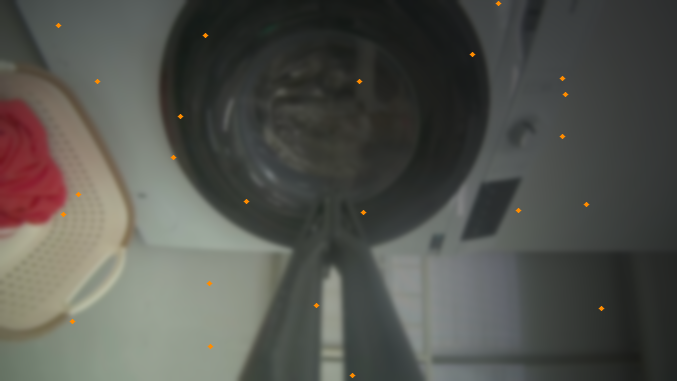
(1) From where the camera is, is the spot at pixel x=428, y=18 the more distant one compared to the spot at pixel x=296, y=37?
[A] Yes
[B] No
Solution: B
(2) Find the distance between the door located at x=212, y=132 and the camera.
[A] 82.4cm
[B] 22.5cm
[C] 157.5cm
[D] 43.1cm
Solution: D
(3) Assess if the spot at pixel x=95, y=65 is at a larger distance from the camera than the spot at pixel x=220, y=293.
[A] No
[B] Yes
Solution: A
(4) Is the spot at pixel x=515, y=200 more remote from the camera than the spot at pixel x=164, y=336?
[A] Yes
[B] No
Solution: B
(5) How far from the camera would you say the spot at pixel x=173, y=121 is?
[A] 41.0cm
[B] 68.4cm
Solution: A
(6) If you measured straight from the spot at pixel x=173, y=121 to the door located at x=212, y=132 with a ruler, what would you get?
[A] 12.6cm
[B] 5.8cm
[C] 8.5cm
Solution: B
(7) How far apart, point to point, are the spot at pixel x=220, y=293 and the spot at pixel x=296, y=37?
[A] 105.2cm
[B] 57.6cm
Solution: A
